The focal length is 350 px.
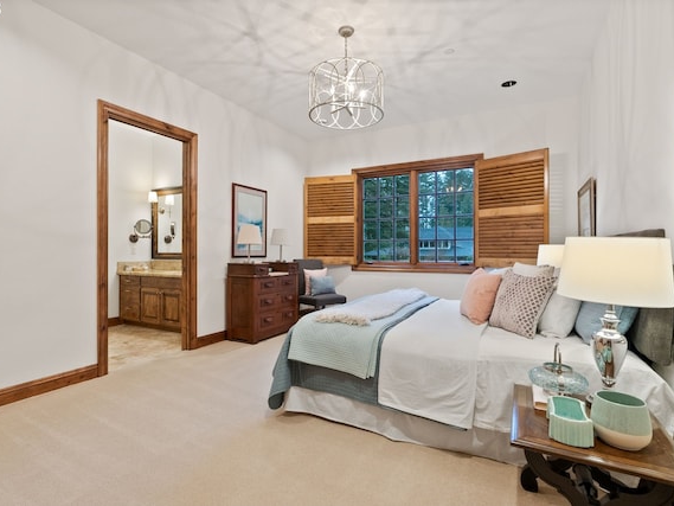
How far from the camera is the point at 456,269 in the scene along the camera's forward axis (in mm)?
4814

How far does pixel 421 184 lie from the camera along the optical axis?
525cm

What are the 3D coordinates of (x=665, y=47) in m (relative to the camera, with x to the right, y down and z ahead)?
(1.52, -0.95, 1.69)

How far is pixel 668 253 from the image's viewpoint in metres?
1.22

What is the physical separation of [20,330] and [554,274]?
3.80 meters

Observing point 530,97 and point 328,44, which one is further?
point 530,97

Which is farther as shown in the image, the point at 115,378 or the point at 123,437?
the point at 115,378

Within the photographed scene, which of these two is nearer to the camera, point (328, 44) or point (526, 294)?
point (526, 294)

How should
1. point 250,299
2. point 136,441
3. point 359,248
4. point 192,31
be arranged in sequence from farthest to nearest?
point 359,248
point 250,299
point 192,31
point 136,441

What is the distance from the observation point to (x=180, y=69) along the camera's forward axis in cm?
355

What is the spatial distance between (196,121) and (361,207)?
108 inches

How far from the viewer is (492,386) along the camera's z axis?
1822 millimetres

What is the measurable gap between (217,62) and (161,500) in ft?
11.5

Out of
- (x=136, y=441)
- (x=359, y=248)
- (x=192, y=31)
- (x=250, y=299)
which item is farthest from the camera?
(x=359, y=248)

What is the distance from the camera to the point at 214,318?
4.11 m

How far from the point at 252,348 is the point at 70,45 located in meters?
3.19

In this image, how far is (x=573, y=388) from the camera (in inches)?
56.9

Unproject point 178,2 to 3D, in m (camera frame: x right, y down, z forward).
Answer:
(-1.17, -1.84, 2.56)

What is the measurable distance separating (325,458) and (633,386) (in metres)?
1.48

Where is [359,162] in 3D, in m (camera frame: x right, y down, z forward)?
(0.34, -1.41, 5.52)

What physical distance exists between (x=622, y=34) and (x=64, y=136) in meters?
4.06

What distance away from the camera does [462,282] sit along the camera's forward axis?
478 centimetres

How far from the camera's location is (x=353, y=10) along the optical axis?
2.64 metres
